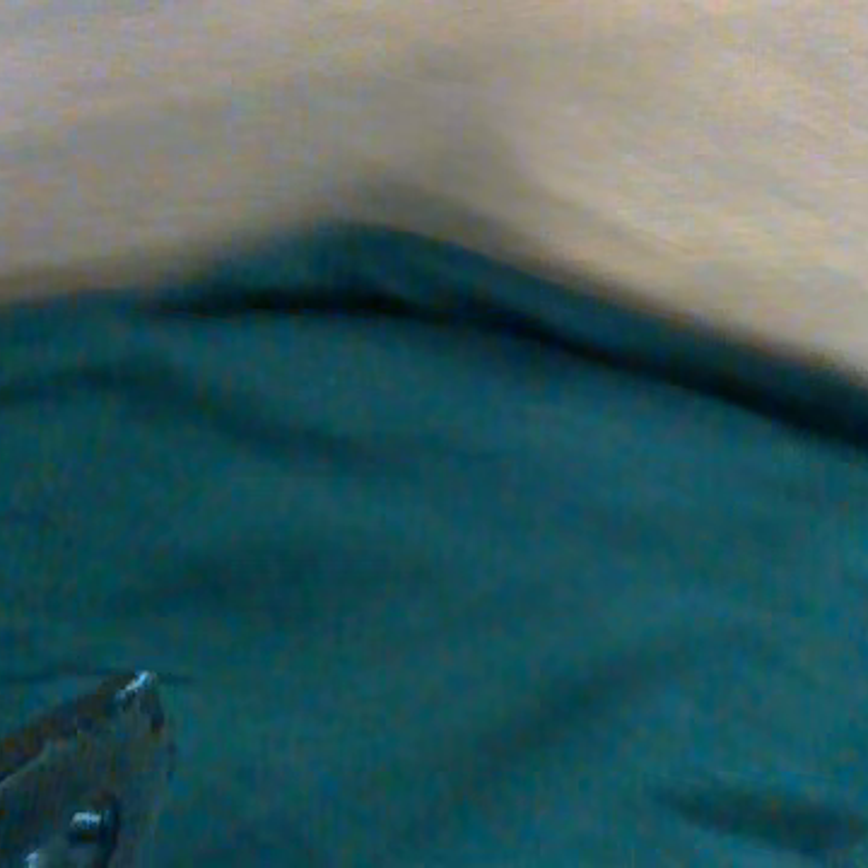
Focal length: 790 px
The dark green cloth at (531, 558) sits 0.145 meters from the gripper's fingertips.
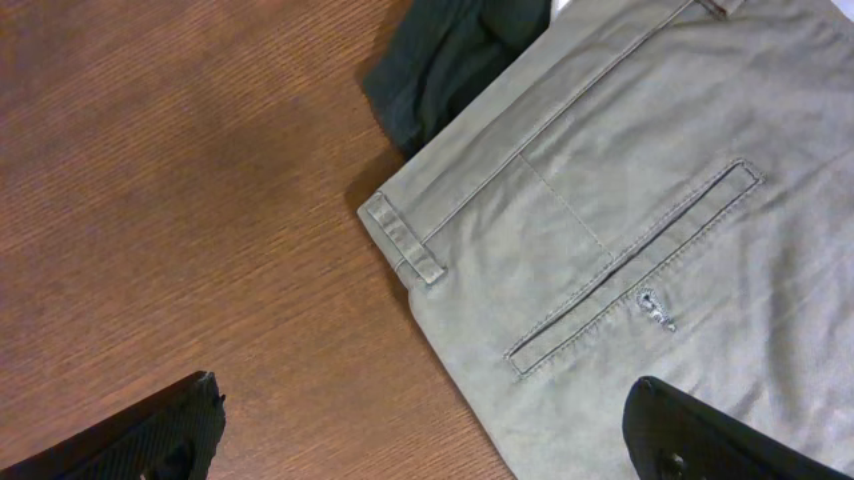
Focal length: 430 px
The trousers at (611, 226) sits 0.145 meters from the gripper's fingertips.
